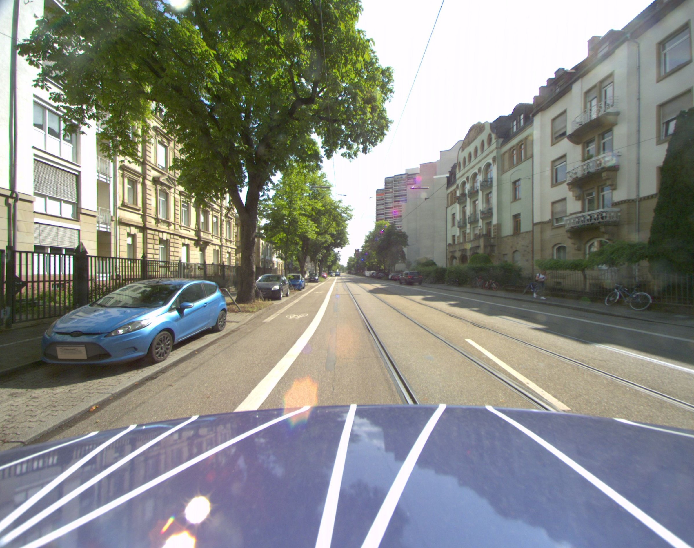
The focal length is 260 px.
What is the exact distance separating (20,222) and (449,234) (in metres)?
43.9

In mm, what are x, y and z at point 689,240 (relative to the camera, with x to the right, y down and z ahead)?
(12217, -1203, 9052)

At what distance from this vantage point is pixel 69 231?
46.6 feet

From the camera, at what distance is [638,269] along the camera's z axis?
1279 cm

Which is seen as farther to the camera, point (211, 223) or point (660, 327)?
point (211, 223)

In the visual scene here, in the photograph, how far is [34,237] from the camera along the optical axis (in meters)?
12.6

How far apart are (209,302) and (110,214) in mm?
15283

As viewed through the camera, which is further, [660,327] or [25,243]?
[25,243]

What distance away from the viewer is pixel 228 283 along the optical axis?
19841 millimetres

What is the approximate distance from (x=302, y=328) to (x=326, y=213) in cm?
1989

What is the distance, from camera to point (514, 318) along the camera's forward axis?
9230 mm

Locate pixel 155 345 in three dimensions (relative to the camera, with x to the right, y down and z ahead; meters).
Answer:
(-3.39, 1.26, 4.80)

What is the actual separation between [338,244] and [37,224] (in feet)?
146

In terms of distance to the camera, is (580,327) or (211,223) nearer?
(580,327)

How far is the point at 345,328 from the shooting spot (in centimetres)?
774

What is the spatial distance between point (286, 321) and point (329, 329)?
231 cm

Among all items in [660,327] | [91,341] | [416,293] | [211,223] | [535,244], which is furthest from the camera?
[211,223]

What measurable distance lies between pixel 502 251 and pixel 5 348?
33.6 m

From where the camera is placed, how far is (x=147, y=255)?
19490 millimetres

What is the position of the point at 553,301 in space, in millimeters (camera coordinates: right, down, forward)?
(10726, 1430, 13374)

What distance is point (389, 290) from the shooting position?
75.4 ft

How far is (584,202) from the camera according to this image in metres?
18.5

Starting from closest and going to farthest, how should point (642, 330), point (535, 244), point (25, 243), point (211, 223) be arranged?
point (642, 330)
point (25, 243)
point (535, 244)
point (211, 223)
